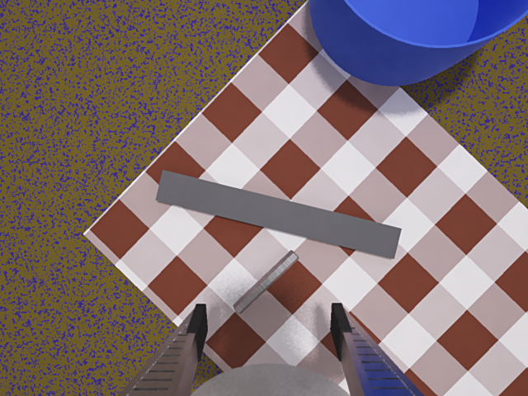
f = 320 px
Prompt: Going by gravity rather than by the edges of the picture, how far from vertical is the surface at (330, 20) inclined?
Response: ~1 deg

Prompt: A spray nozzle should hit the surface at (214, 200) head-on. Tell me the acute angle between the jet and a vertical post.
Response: ~0 deg

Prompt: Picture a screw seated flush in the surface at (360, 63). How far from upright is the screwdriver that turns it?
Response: ~87 deg

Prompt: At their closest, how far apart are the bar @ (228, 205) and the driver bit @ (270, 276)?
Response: ~1.1 cm

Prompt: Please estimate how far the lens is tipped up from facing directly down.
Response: ~1 deg

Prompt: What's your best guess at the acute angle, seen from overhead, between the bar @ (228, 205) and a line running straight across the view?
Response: ~14 deg

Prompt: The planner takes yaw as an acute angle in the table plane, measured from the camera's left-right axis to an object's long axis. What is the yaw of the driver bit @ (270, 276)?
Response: ~44 deg

